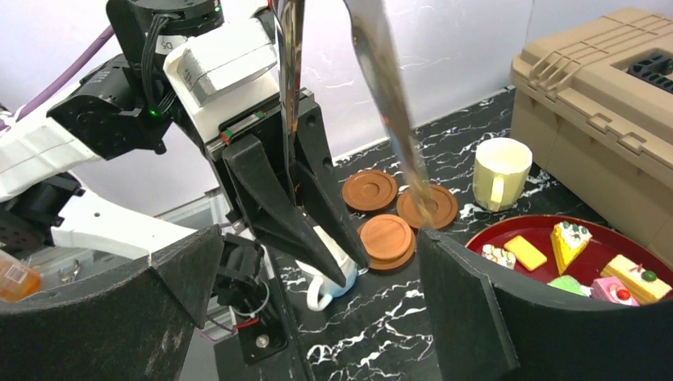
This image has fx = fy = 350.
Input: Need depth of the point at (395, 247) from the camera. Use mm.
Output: Its depth is about 588 millimetres.
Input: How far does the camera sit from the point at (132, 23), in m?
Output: The depth is 0.224 metres.
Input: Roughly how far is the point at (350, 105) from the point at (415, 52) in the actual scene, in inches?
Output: That's roughly 6.9 inches.
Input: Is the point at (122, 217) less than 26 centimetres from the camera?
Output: no
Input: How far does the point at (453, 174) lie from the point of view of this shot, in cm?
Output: Somewhere near 69.6 centimetres.
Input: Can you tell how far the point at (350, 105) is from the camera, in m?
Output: It's 0.770 metres away.
